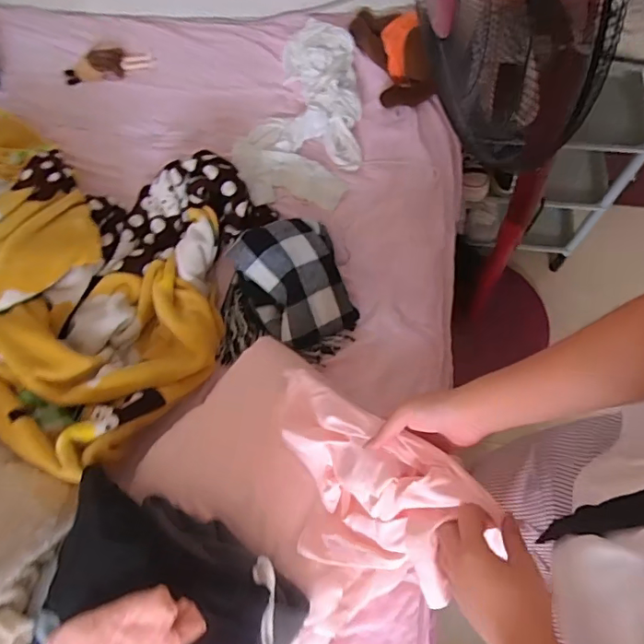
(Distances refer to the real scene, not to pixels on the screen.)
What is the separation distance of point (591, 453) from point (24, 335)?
78.2 cm

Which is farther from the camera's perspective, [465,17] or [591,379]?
[465,17]

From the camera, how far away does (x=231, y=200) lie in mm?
968

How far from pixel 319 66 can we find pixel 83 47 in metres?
0.57

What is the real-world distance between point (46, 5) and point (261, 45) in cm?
67.0

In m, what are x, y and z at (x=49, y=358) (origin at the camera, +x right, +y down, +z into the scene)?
(-0.421, 0.057, 0.794)

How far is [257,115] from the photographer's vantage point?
3.864 feet

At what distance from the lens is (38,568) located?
70.0 centimetres

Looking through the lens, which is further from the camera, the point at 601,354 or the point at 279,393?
the point at 279,393

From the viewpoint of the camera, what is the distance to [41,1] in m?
1.40

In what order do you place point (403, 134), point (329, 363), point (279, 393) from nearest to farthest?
1. point (279, 393)
2. point (329, 363)
3. point (403, 134)

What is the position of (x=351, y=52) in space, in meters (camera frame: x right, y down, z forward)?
(0.065, -0.592, 1.144)

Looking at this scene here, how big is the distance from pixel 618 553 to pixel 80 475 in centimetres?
65.7

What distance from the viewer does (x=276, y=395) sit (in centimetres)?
75.0

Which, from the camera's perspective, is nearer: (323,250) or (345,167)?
(323,250)

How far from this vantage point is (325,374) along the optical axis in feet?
2.83

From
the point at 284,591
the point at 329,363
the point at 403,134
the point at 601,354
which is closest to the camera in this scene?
the point at 601,354

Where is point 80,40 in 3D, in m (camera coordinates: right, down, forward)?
(-0.574, -0.668, 1.237)

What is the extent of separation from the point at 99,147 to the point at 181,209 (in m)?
0.30

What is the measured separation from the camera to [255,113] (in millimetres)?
1175

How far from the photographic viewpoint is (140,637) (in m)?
0.51

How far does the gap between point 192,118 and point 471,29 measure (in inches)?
28.29

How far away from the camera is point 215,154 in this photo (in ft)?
3.45
